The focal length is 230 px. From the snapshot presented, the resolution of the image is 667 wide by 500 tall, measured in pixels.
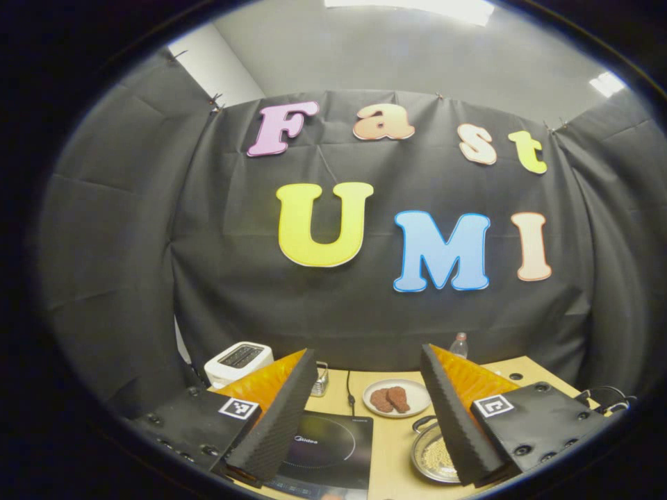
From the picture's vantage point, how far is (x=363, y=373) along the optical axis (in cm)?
69.7

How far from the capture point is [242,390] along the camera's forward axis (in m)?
0.086

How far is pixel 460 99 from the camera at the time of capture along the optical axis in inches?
33.46

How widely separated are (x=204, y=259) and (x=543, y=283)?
141.3 cm

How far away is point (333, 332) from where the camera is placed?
2.477 ft

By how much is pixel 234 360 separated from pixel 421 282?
67.0 cm

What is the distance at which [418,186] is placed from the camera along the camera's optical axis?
72.8 cm

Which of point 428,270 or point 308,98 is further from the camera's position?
point 308,98

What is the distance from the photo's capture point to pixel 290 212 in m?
0.777

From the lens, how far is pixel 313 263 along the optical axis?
2.505 feet

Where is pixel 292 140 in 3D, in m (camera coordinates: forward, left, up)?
(0.832, 0.191, 0.526)

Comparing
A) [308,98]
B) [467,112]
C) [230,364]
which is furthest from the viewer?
[308,98]

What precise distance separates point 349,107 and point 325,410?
52.21 inches

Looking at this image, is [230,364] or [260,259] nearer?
[230,364]

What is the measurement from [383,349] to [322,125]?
1.065 meters

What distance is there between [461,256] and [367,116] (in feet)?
2.561

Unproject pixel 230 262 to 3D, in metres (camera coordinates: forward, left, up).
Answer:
(0.801, 0.405, -0.052)

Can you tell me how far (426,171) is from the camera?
0.728m

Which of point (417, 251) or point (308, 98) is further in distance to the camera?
point (308, 98)

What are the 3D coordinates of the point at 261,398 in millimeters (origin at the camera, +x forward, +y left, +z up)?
(81, 39, -81)

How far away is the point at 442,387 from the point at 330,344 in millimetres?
747

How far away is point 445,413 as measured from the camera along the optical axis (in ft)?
0.214

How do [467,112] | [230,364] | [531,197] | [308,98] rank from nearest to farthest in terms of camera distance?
[230,364], [531,197], [467,112], [308,98]
